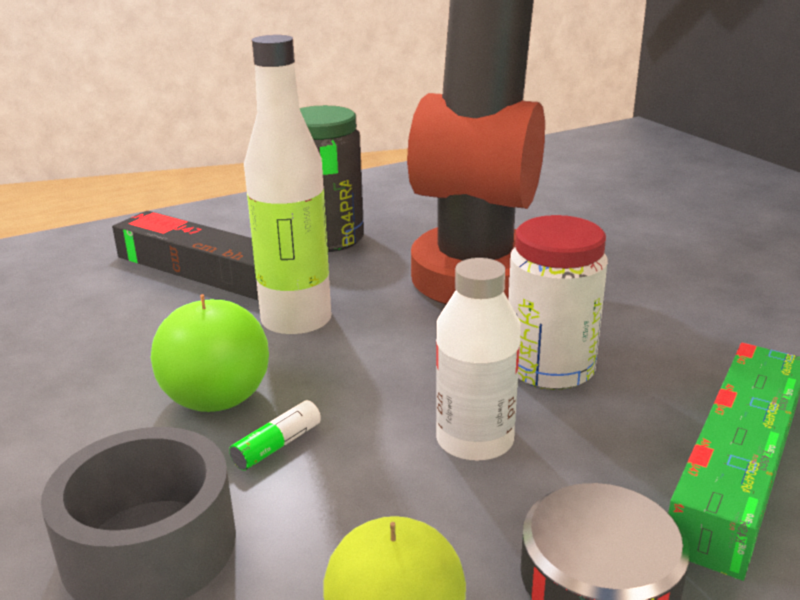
Prompt: what is distance between the jar seen at (x=558, y=299) and point (x=532, y=121)
[millimeters] Format: JSON
Response: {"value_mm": 176}

Prompt: Please tell me the depth of point (x=77, y=196) as seen from the camera. [millimeters] Format: JSON
Response: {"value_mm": 3226}

Prompt: Which of the box seen at (x=737, y=460) and the jar seen at (x=558, y=299) is at the greater distance from the camera? Format: JSON
Response: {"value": "jar"}

Prompt: Which object, the bottle seen at (x=285, y=198) or point (x=459, y=515), has more distance to the camera? Format: JSON
Response: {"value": "bottle seen at (x=285, y=198)"}

Prompt: Check whether the distance from the camera to point (x=479, y=455) is below 300 mm. Format: JSON
Response: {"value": false}

